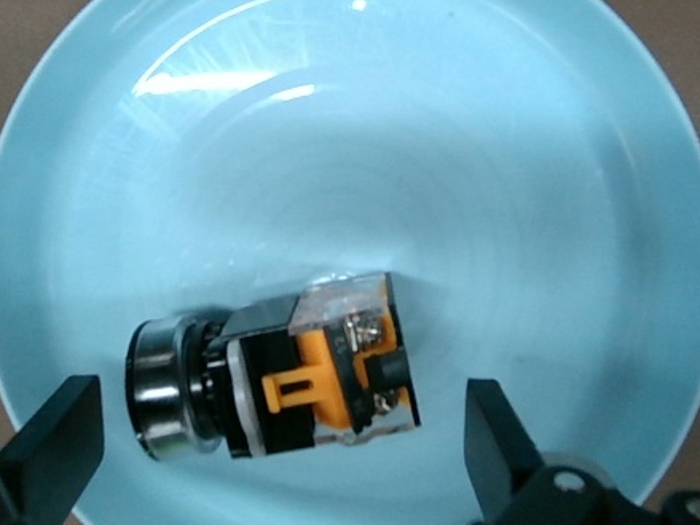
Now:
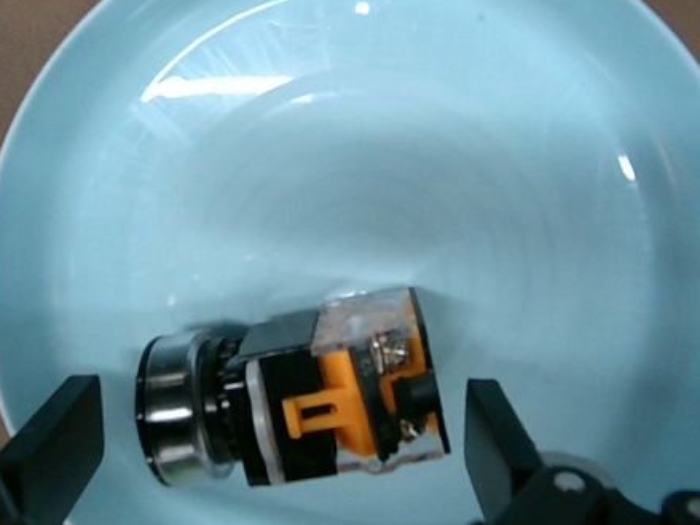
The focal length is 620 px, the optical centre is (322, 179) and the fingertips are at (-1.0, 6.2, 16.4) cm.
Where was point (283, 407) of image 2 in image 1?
[263, 383]
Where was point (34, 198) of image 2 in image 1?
[29, 192]
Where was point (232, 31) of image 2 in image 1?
[214, 30]
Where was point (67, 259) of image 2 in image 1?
[62, 249]
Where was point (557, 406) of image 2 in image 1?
[528, 383]
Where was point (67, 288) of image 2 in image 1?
[62, 277]
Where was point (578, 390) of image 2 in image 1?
[547, 367]
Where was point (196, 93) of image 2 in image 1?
[182, 89]
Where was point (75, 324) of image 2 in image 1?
[70, 312]
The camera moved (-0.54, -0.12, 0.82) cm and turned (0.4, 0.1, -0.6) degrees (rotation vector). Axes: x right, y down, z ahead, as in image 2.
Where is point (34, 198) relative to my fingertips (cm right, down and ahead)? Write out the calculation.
In image 1: (29, 192)
Lens distortion: small
Without the rotation = (29, 192) rotated by (-0.4, -0.1, 0.6) degrees = (27, 193)
Shift in x = 27 - 34 = -7 px, too small to triangulate
Depth by eye: about 14.7 cm
Right of the camera = (x - centre x) * depth / focal length = (34 - 322) * 14.7 / 620 = -6.8 cm
Down from the camera = (y - centre y) * depth / focal length = (198 - 179) * 14.7 / 620 = 0.5 cm
From the fingertips = (right, down, depth) - fingertips = (-6.8, 0.5, 14.7) - (-1.0, 6.2, 16.4) = (-5.8, -5.7, -1.7) cm
Between the fingers? no
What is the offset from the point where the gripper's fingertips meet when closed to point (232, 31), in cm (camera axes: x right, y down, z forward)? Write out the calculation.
In image 1: (214, 30)
Lens distortion: small
Without the rotation = (214, 30) rotated by (-0.4, -0.1, 0.6) degrees = (215, 33)
Shift in x = 215 - 232 = -17 px
Pixels from centre = 215 - 322 = -107 px
Depth = (focal length * move right - pixels from centre * move ahead) / shift = (620 * (-0.54) - (-107) * 0.82) / (-17) = (-334.8 - (-87.74)) / (-17) = -247.06 / (-17) = 14.5 cm
Right of the camera = (x - centre x) * depth / focal length = (232 - 322) * 14.5 / 620 = -2.1 cm
Down from the camera = (y - centre y) * depth / focal length = (31 - 179) * 14.5 / 620 = -3.5 cm
From the fingertips = (right, down, depth) - fingertips = (-2.1, -3.5, 14.5) - (-1.0, 6.2, 16.4) = (-1.1, -9.7, -1.9) cm
Between the fingers? no
